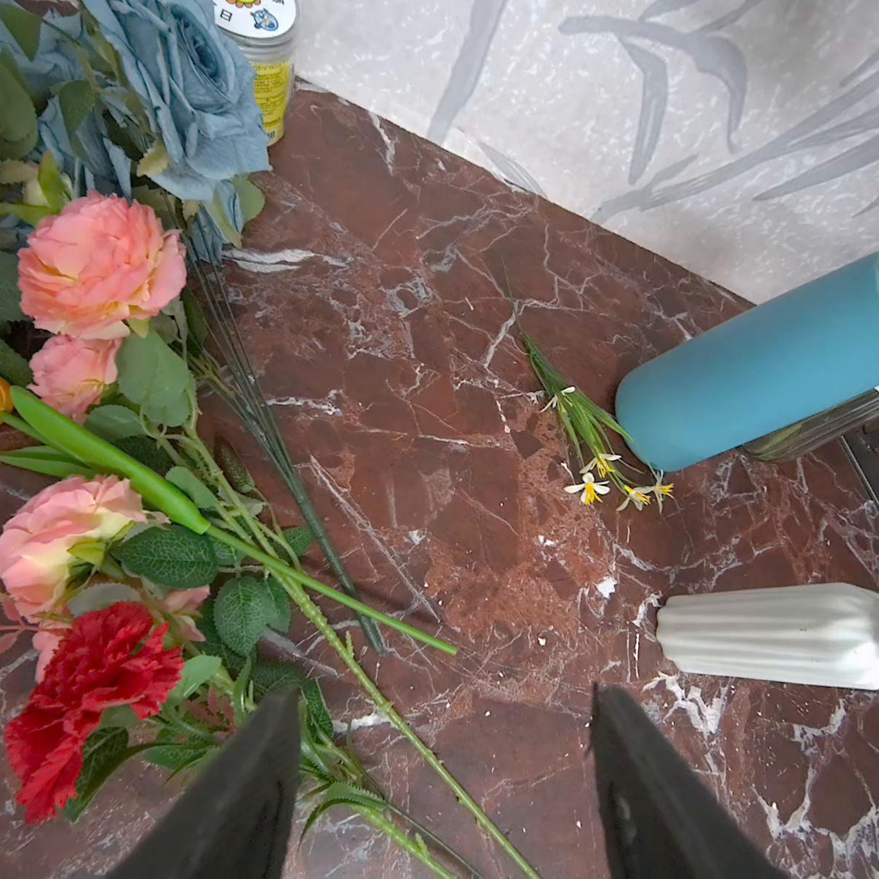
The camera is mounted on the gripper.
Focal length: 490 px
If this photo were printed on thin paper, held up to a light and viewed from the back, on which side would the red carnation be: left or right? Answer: right
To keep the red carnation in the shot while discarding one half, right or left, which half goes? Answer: right
